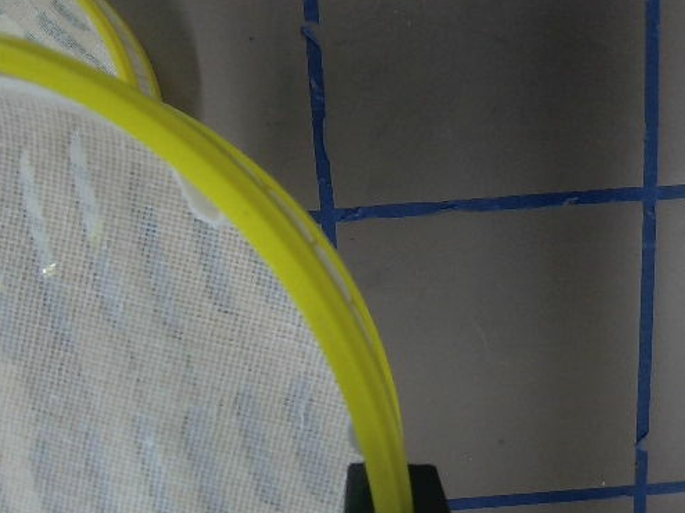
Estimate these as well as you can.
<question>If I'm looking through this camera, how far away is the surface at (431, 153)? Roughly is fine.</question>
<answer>Around 462 millimetres</answer>
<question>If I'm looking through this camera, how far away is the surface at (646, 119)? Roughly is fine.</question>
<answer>Around 461 millimetres</answer>
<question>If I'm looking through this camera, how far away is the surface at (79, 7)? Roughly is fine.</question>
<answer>Around 397 millimetres</answer>
